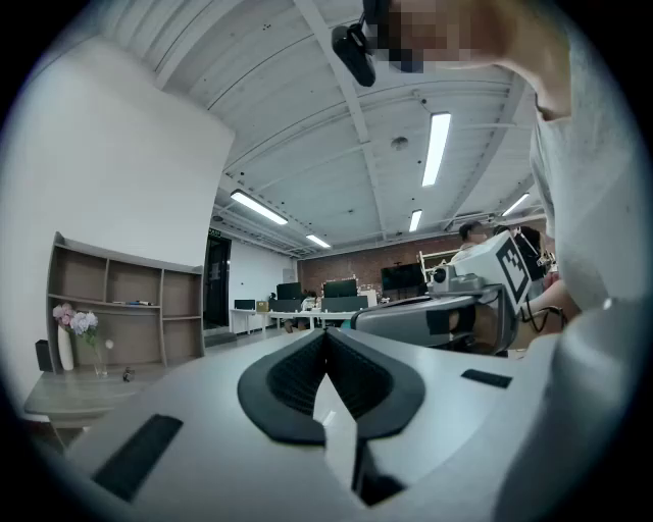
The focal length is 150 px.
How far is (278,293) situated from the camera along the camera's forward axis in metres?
3.205

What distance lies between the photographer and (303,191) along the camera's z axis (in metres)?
2.620

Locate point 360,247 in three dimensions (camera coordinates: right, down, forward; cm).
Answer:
(115.6, -39.2, 505.7)

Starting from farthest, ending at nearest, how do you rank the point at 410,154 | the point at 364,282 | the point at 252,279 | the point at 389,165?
the point at 364,282 → the point at 252,279 → the point at 389,165 → the point at 410,154

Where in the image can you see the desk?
[61, 393]

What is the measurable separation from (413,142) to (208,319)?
18.480 feet

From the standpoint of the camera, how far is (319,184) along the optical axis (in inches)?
96.74

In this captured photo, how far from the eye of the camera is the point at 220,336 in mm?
2890

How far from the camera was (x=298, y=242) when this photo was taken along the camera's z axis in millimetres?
4870

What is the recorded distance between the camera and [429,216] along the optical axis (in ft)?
12.341

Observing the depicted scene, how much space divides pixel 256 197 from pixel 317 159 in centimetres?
138.6

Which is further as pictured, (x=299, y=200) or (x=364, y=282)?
(x=364, y=282)

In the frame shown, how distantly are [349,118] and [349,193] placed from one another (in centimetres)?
146.1

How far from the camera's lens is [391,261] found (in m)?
4.695

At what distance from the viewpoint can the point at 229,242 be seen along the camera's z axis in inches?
148.47

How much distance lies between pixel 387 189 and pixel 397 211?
3.428 feet

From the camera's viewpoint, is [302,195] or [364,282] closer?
[302,195]

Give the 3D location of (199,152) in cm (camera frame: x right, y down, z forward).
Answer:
(-109.0, -92.0, 93.6)
